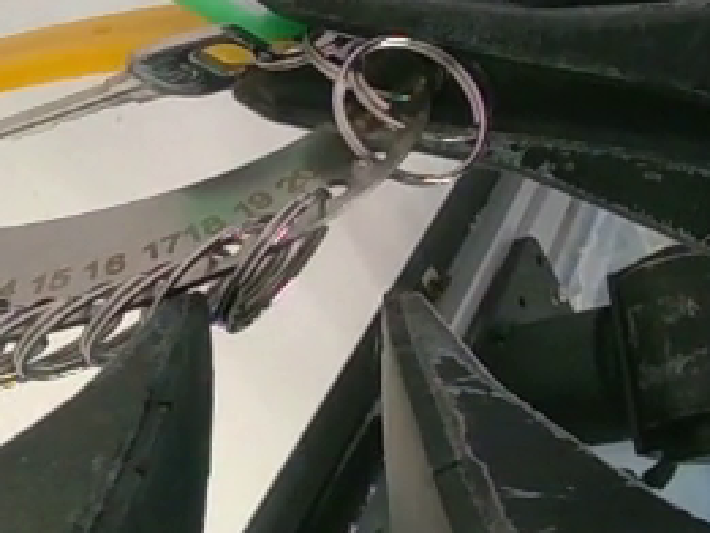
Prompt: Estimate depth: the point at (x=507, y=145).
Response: about 6.8 inches

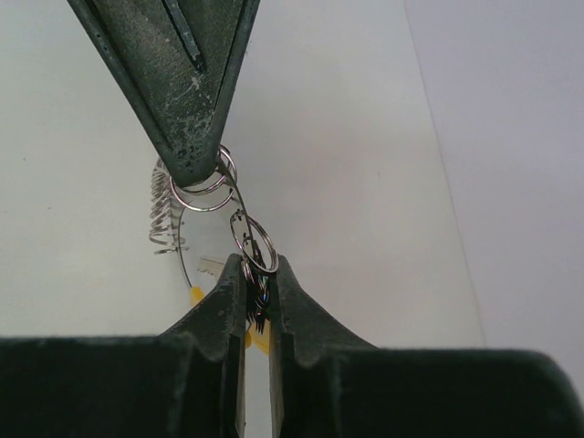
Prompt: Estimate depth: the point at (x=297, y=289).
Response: about 4.2 inches

